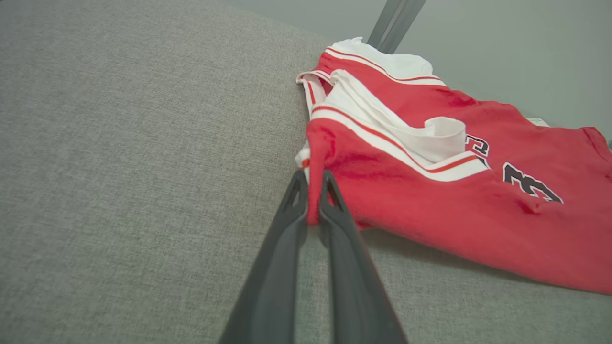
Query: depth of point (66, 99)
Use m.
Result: 0.155 meters
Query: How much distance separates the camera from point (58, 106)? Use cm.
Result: 15.0 centimeters
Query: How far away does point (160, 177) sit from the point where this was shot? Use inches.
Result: 5.6 inches
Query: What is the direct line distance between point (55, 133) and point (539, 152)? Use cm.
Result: 44.6 centimeters
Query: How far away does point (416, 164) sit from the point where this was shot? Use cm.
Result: 15.9 centimeters
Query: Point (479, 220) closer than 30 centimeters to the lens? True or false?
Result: True
